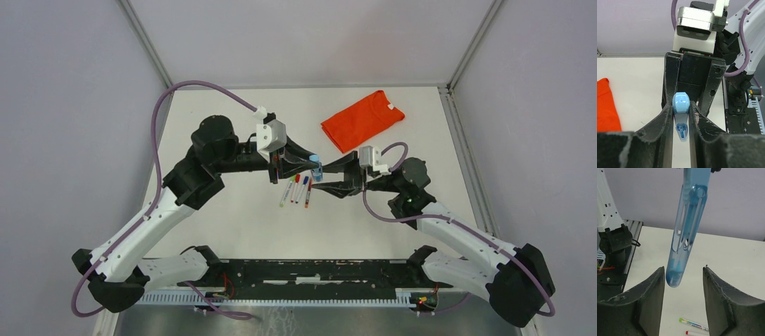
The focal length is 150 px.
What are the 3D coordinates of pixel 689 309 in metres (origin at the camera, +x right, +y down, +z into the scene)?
(0.027, 0.172, 0.451)

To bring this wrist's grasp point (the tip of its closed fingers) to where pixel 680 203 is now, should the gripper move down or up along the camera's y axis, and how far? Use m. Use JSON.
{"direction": "up", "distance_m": 0.047}

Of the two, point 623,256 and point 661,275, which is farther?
point 623,256

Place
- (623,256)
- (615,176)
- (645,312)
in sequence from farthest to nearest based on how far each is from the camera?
(615,176) → (623,256) → (645,312)

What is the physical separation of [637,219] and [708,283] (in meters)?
0.75

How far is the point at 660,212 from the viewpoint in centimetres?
76.3

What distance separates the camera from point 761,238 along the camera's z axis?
2.896 ft

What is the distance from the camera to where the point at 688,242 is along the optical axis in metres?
0.10

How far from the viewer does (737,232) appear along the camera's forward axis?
852mm

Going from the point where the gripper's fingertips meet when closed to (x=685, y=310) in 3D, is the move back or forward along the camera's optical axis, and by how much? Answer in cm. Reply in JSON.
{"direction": "forward", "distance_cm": 29.6}

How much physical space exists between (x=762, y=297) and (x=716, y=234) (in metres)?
0.43

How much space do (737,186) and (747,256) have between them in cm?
33.3

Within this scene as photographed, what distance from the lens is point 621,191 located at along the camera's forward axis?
0.70 meters

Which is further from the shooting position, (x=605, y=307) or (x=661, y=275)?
(x=661, y=275)

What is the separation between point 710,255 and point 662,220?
1.046 ft

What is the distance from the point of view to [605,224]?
16.48 inches

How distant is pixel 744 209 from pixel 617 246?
2.076 ft

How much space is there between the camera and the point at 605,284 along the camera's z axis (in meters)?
0.46

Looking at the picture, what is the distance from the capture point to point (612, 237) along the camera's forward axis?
435 mm

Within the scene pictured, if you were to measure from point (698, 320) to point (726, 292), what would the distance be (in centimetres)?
38.8

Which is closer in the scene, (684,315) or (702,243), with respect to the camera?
(684,315)

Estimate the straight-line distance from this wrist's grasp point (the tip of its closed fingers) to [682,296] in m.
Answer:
0.36

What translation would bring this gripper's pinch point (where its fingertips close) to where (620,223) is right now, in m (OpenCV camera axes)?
(-0.182, -0.102, 0.299)

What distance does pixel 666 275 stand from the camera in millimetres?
126

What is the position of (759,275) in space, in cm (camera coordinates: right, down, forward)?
(32.8, 10.0, 62.1)

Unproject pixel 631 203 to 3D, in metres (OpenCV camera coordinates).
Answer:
(-0.238, -0.233, 0.733)

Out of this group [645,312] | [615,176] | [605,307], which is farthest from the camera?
[615,176]
